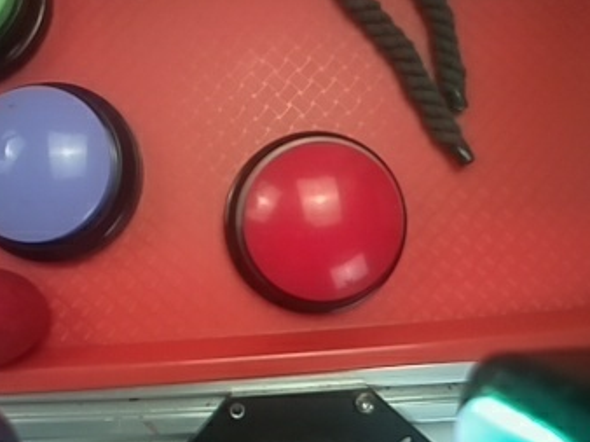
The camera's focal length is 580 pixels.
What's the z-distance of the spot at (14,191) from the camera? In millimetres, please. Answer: Around 236 millimetres.
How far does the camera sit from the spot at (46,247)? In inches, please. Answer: Approximately 10 inches.
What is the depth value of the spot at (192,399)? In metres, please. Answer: Approximately 0.27 metres.
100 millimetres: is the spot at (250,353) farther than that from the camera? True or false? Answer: True.
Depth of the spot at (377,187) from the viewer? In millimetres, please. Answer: Maybe 260 millimetres.
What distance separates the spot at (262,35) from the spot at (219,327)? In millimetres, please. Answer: Around 147 millimetres.
